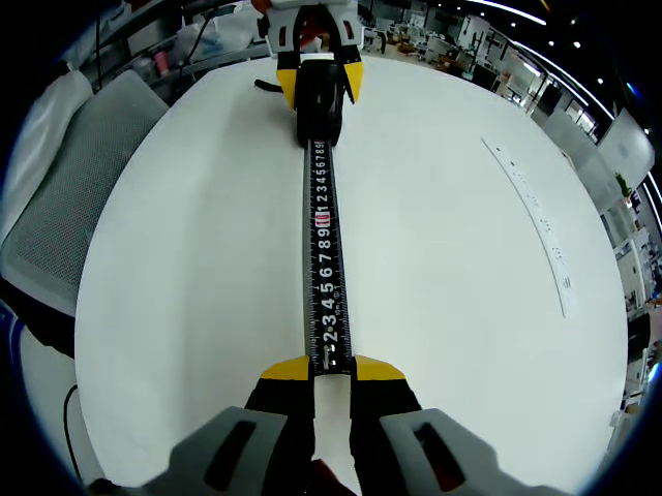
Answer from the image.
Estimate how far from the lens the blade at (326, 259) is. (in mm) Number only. 135
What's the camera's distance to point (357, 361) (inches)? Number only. 3.9
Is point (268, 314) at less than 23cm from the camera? Yes
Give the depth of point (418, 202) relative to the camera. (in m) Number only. 0.188
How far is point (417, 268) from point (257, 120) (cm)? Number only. 26.0
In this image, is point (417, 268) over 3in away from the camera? Yes
